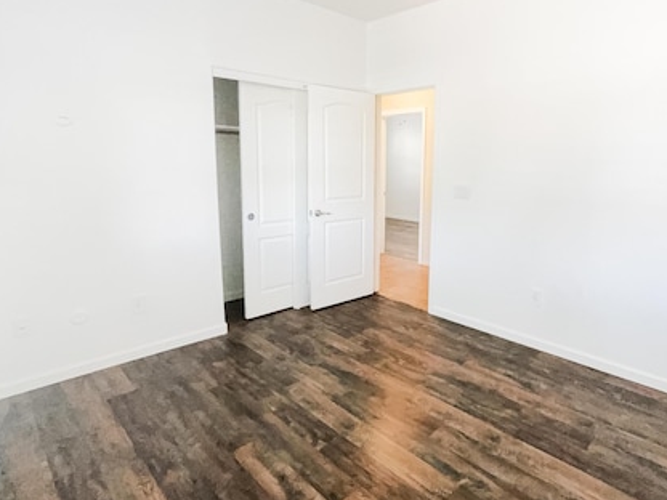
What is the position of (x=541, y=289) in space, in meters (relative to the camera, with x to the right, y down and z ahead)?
(1.67, 0.30, 3.10)

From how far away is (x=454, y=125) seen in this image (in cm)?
350

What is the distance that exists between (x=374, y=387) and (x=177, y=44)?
2862mm

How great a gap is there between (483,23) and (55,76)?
3124 millimetres

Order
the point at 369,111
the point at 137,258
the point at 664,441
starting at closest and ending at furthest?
the point at 664,441
the point at 137,258
the point at 369,111

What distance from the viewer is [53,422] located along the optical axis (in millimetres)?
2582

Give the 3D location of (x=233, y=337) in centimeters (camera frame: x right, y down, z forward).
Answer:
(-81, 72, 363)

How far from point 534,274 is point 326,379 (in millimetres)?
1807

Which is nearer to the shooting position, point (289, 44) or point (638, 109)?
point (638, 109)

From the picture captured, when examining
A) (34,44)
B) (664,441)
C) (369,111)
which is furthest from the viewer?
(369,111)

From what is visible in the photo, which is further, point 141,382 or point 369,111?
point 369,111

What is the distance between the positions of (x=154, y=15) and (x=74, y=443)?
2.77 meters

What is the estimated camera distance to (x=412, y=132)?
8642 mm

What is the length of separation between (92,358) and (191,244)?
1016 mm

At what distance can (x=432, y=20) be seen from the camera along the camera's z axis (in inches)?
139

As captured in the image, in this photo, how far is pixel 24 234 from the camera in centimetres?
278

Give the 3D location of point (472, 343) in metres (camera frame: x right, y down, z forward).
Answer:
(1.17, 0.76, 3.32)

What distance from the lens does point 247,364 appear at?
3.15 meters

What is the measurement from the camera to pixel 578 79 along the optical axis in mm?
2667

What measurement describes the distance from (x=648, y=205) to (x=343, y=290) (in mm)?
2797

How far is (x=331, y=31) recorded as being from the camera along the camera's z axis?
3.89 metres

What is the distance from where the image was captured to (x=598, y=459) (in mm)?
2005

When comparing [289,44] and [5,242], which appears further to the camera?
[289,44]
